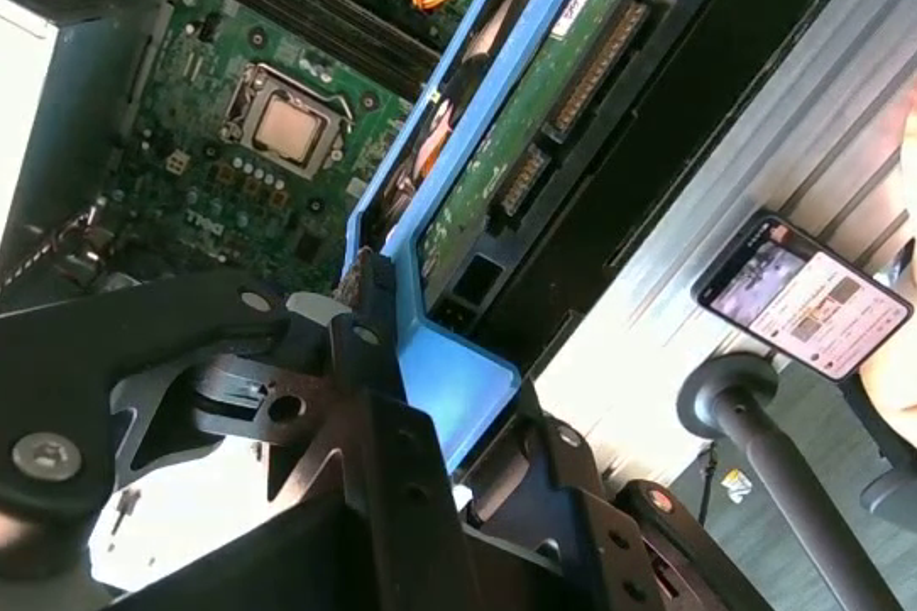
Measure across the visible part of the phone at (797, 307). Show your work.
Physical size ≈ 7.7 cm
Opposite edges: (772, 345), (834, 254)
Size in pixels = √((834 - 772)² + (345 - 254)²) = 110 px
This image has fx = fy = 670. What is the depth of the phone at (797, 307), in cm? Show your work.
Depth = focal length · physical size / size in pixels = 670 · 7.7 / 110 = 46.9 cm
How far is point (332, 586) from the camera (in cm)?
7.3
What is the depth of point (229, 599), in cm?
6.6
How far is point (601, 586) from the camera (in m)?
0.084
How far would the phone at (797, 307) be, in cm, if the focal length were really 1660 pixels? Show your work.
Depth = focal length · physical size / size in pixels = 1660 · 7.7 / 110 = 116.2 cm
